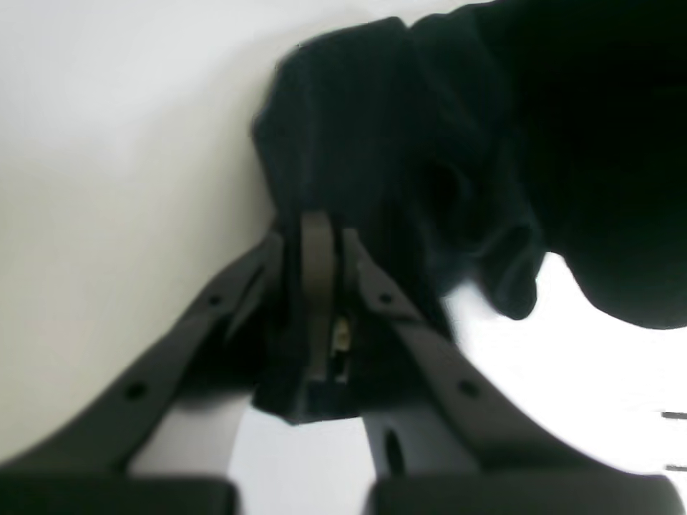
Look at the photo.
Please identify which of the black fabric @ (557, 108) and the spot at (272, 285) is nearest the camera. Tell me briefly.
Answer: Closer: the spot at (272, 285)
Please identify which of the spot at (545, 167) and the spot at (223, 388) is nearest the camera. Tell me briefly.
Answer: Closer: the spot at (223, 388)
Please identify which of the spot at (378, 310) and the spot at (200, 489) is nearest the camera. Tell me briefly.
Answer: Closer: the spot at (200, 489)
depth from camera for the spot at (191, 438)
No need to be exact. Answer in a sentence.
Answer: Its depth is about 66 mm.
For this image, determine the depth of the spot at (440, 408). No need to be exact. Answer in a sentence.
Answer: The camera is 61 mm from the spot at (440, 408).
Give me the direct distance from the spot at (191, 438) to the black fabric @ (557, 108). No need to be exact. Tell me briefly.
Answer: Estimated: 199 mm.
